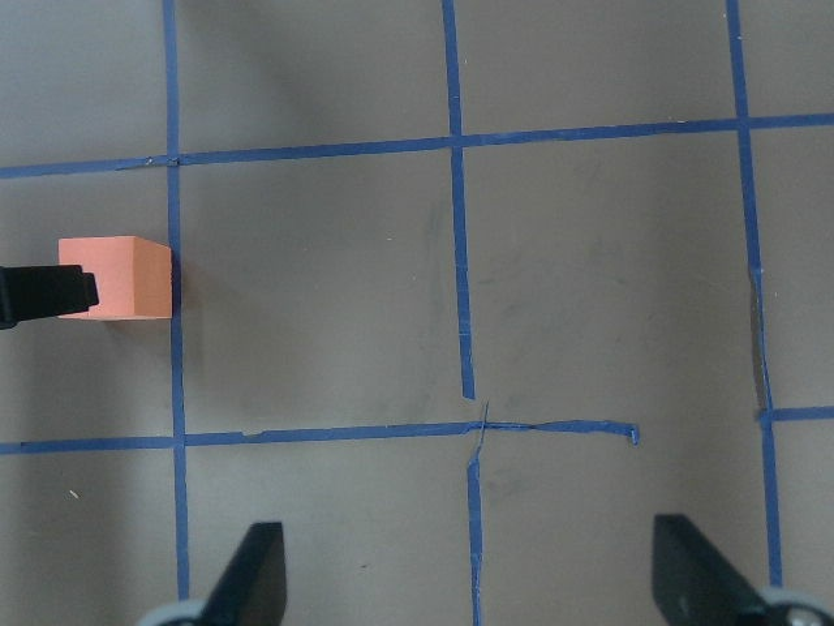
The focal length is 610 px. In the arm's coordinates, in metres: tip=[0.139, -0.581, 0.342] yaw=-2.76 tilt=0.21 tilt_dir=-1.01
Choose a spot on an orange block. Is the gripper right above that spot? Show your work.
Orange block: pixel (128, 266)
Where the gripper would land: (455, 427)
Error right in the picture: about -0.243 m
Error up in the picture: about 0.131 m
Picture right, in the arm's axes = (cos(yaw), sin(yaw)) = (cos(-2.76), sin(-2.76)) = (-0.928, -0.372)
Picture up, in the arm's axes = (-sin(yaw), cos(yaw)) = (0.372, -0.928)
Move = error right * picture right + error up * picture up = -0.243 * (-0.928, -0.372) + 0.131 * (0.372, -0.928) = (0.274, -0.031) m
Goal = tip + move = (0.139, -0.581) + (0.274, -0.031) = (0.413, -0.612) m
Length of the move = sqrt(0.274^2 + (-0.031)^2) = 0.276 m
Lined up (within 0.02 m)? 0.276 >= 0.02, so no
